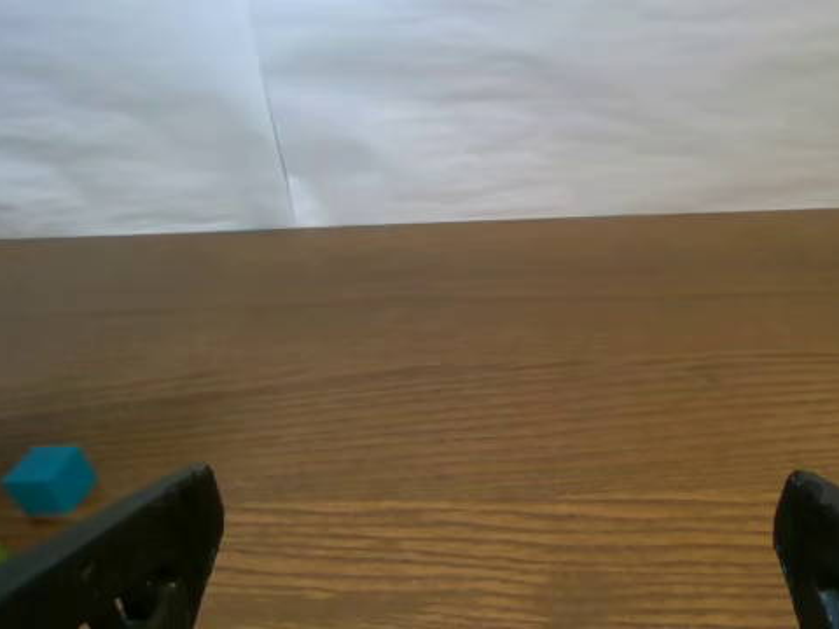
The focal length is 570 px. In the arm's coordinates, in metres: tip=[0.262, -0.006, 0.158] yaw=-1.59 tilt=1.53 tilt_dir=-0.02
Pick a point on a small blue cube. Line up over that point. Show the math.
Small blue cube: pixel (51, 479)
Going straight down, the gripper lands: below the picture
Gap right in the picture: about -0.249 m
Gap up in the picture: about 0.146 m
Picture right, in the arm's axes = (cos(yaw), sin(yaw)) = (cos(-1.59), sin(-1.59)) = (-0.019, -1.000)
Picture up, in the arm's axes = (-sin(yaw), cos(yaw)) = (1.000, -0.019)
Move = gap right * picture right + gap up * picture up = -0.249 * (-0.019, -1.000) + 0.146 * (1.000, -0.019) = (0.151, 0.246) m
Goal = tip + move = (0.262, -0.006) + (0.151, 0.246) = (0.413, 0.240) m
Length of the move = sqrt(0.151^2 + 0.246^2) = 0.289 m
Lined up to begin with (within 0.02 m)? 0.289 >= 0.02, so no
